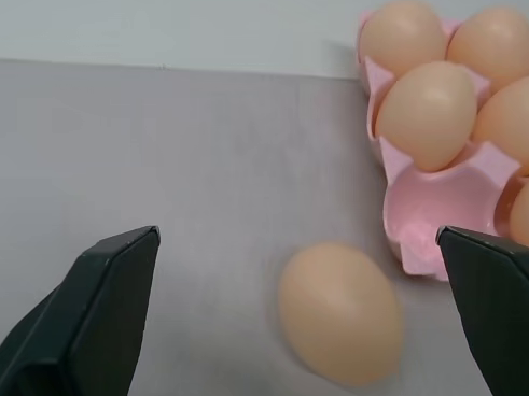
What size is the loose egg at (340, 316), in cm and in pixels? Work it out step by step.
Real span ~ 4.9 cm
Opposite edges: (340, 243), (340, 384)
Apparent span = 384 - 243 = 141 px
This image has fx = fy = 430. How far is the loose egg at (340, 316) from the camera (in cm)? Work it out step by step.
Depth = focal length * real span / apparent span = 430 * 4.9 / 141 = 14.9 cm
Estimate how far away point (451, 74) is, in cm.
17.2
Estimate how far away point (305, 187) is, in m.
0.19
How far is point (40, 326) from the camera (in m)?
0.06
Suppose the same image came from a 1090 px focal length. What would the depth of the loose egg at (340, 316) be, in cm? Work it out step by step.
Depth = focal length * real span / apparent span = 1090 * 4.9 / 141 = 37.9 cm
